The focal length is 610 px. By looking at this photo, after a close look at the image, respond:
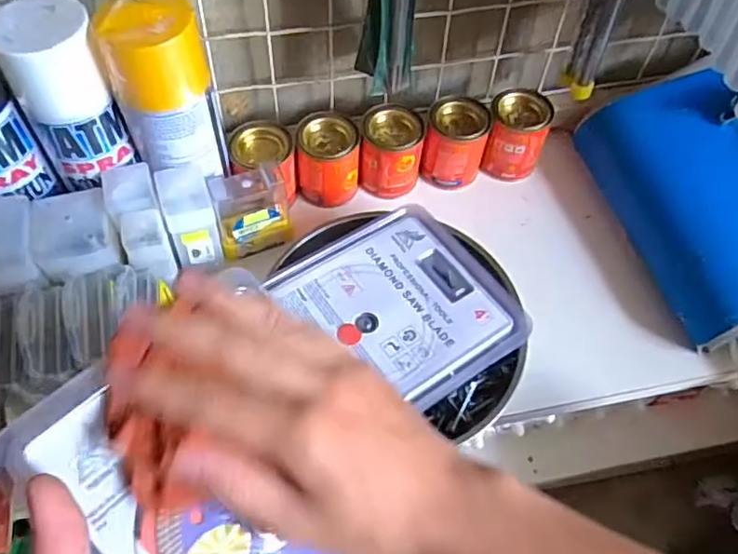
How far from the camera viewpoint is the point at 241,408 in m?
0.25

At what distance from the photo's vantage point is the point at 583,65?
1.735 ft

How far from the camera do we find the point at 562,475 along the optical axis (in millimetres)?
734

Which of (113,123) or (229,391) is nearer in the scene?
(229,391)

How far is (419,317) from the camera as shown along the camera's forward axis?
0.44 metres

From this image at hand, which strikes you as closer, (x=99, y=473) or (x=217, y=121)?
(x=99, y=473)

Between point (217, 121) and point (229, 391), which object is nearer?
point (229, 391)

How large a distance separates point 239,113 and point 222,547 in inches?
15.96

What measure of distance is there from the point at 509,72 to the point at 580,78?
0.09 metres

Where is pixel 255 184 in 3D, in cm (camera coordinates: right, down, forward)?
(-9.1, -7.4, 48.0)

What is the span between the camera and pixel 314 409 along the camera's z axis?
0.25 m

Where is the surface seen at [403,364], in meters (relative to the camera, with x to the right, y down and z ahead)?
(0.023, 0.059, 0.414)

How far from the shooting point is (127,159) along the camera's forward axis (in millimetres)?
454

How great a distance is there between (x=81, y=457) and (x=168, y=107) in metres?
0.25

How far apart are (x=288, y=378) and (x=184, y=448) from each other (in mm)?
50

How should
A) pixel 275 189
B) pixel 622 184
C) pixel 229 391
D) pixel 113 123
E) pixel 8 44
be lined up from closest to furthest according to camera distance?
pixel 229 391 < pixel 8 44 < pixel 113 123 < pixel 275 189 < pixel 622 184

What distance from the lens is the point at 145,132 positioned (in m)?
0.43

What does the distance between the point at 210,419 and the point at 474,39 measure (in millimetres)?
454

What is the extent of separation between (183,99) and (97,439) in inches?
9.80

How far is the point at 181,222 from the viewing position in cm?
45.3

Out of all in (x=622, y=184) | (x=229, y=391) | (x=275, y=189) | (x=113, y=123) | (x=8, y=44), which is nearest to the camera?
(x=229, y=391)

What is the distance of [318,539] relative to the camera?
0.26 m

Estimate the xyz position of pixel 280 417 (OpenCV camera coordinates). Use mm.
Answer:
(-36, 57, 249)
